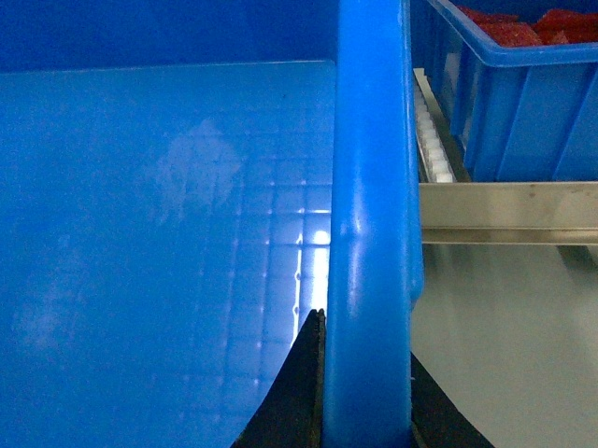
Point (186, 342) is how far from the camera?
~227 mm
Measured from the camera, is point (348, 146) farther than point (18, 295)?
nope
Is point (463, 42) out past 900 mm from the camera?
nope
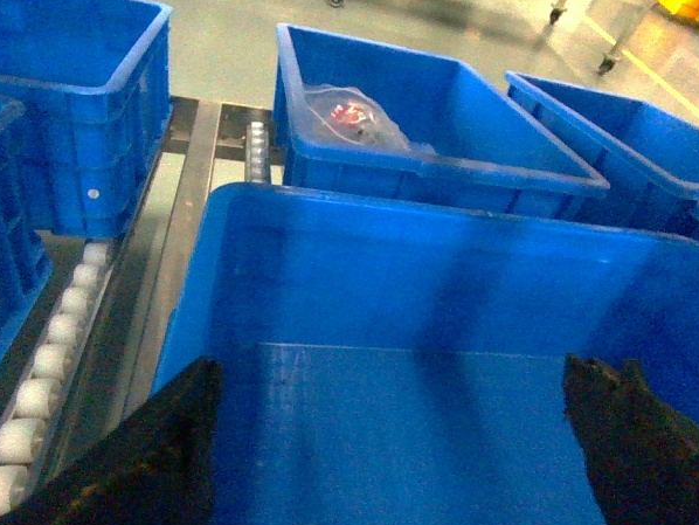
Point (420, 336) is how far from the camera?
~445 mm
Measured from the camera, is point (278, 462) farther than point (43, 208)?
nope
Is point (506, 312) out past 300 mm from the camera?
yep
